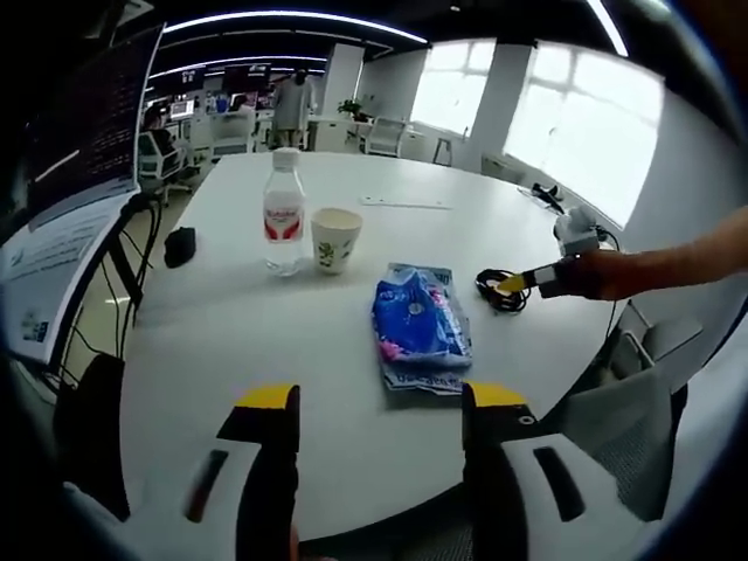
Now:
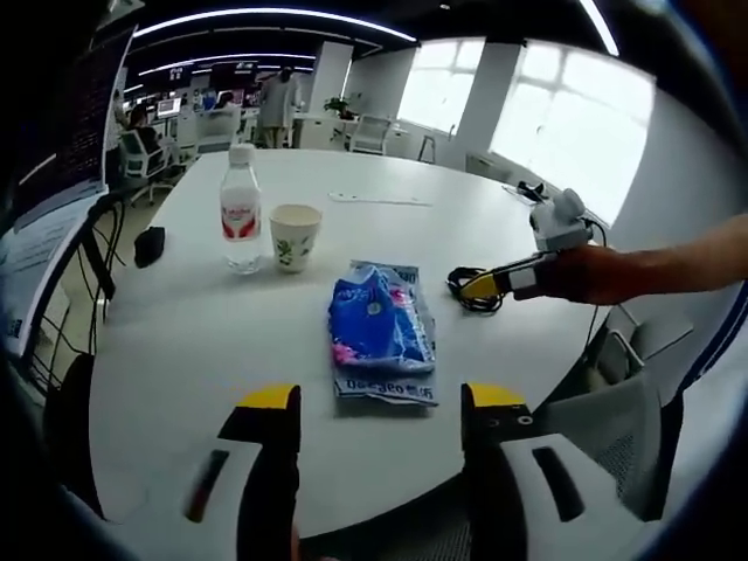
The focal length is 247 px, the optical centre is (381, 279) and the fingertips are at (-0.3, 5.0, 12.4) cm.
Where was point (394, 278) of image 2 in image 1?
[431, 280]
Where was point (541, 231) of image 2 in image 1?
[562, 240]
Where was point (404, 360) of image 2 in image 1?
[449, 355]
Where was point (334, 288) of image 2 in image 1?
[376, 289]
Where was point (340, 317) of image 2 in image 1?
[384, 316]
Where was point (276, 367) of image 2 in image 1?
[320, 365]
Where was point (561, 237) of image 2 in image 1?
[576, 243]
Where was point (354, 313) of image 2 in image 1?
[397, 313]
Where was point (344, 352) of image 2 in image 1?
[391, 349]
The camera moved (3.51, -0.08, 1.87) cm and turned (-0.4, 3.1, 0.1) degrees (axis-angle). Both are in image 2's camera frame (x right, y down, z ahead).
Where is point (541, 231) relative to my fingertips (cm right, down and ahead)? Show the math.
Same point in image 1: (562, 240)
Lens distortion: too large to triangulate
Depth by eye ~ 25.4 cm
Right of the camera ~ 19.7 cm
Down from the camera ~ -5.8 cm
Offset = (right, down, depth) - fingertips = (19.7, -5.8, 25.4) - (-0.3, 5.0, 12.4) = (20.0, -10.8, 13.0) cm
Between the fingers? no
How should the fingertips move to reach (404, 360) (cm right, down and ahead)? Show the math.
Same point in image 1: (449, 355)
Lens distortion: too large to triangulate
Depth by eye ~ 23.4 cm
Right of the camera ~ 2.2 cm
Down from the camera ~ 8.1 cm
Offset = (right, down, depth) - fingertips = (2.2, 8.1, 23.4) - (-0.3, 5.0, 12.4) = (2.5, 3.1, 11.0) cm
Between the fingers? no
